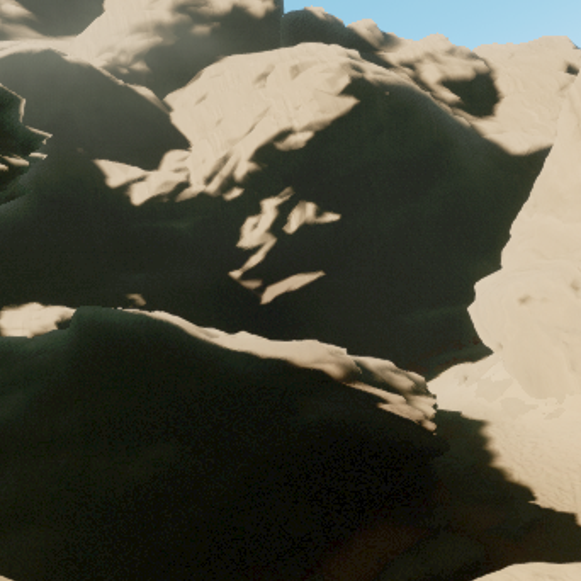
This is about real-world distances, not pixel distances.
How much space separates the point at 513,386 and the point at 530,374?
143 inches

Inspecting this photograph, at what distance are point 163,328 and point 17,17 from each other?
236 feet

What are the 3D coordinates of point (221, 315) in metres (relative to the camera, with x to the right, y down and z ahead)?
(-6.06, 1.82, 51.26)

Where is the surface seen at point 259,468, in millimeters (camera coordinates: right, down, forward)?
(-889, 5438, 18382)

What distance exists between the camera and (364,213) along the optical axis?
58392 millimetres

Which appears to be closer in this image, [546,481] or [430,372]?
[546,481]

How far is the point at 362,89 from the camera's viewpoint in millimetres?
60540

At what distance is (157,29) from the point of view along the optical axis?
68780mm

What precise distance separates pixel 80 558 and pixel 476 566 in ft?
36.6

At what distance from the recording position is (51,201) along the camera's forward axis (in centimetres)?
5400

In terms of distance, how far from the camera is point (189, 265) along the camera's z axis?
54.0m

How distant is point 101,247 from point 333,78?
30872 millimetres

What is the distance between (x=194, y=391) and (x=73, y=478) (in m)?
4.42

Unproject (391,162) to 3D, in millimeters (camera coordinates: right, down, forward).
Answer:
(12376, -15792, 63435)

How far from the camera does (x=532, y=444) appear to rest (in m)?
25.2

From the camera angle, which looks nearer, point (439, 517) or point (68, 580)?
point (68, 580)

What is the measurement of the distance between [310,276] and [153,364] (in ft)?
117

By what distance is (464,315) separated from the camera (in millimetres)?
63256

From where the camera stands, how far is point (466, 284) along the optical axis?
60009mm

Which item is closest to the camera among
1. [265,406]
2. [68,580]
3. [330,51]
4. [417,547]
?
[68,580]

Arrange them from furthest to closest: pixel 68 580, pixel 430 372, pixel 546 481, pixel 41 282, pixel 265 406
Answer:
pixel 430 372 → pixel 41 282 → pixel 546 481 → pixel 265 406 → pixel 68 580

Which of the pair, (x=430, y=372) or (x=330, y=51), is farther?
(x=330, y=51)

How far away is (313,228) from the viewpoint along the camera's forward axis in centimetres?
5669
